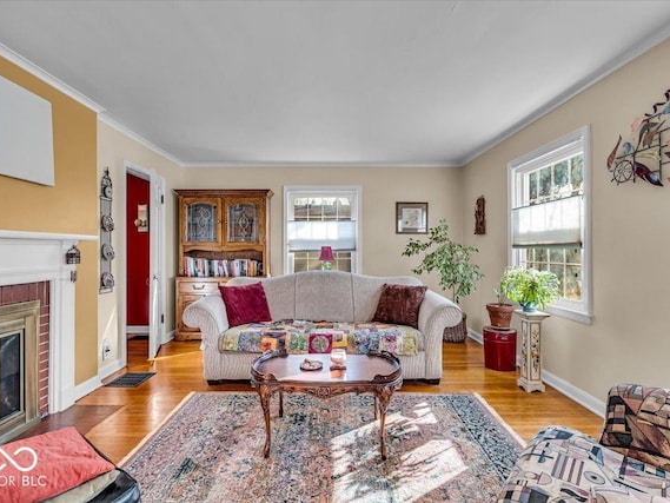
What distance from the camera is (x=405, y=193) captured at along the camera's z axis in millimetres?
5326

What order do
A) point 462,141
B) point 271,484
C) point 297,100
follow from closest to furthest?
1. point 271,484
2. point 297,100
3. point 462,141

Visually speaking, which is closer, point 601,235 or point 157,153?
point 601,235

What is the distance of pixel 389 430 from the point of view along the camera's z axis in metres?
2.37

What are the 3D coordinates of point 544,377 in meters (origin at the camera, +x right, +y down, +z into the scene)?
(1.93, 1.16, 3.29)

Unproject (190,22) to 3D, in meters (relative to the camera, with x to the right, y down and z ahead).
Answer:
(-0.81, -1.28, 1.97)

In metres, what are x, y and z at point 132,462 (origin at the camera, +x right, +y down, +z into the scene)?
(-1.17, 1.22, 2.03)

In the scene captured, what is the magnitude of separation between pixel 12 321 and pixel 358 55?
114 inches

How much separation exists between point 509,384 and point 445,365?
0.65 meters

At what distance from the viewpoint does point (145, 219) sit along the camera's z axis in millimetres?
4941

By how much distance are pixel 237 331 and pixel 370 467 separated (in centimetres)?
173

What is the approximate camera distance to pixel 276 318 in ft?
12.7

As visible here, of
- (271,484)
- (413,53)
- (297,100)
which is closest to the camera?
(271,484)

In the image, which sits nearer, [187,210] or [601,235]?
[601,235]

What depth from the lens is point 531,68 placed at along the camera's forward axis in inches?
99.4

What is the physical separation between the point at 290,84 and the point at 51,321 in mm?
2547

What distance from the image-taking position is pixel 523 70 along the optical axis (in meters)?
2.54

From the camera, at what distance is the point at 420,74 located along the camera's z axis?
2.59m

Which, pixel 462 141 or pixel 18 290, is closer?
pixel 18 290

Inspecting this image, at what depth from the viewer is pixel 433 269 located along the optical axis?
5099mm

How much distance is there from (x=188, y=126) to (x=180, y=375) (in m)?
2.51

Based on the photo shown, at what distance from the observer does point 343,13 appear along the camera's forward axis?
1.91m

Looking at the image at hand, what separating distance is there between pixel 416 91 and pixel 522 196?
1.79 meters
